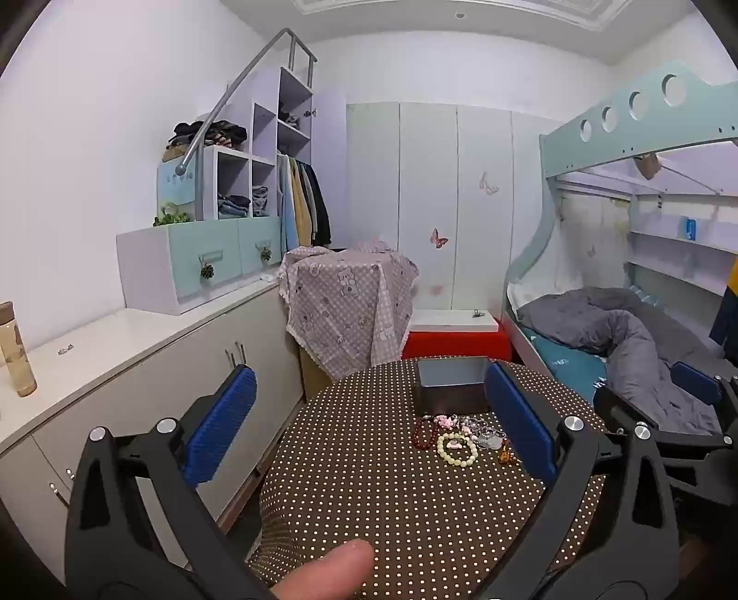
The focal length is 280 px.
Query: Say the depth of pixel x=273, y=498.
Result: 283 mm
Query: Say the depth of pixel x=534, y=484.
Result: 268 mm
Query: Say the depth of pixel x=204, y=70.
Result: 1029 mm
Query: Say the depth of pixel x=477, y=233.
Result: 1827 mm
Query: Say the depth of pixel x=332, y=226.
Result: 1876 mm
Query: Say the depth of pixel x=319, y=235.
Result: 1742 mm
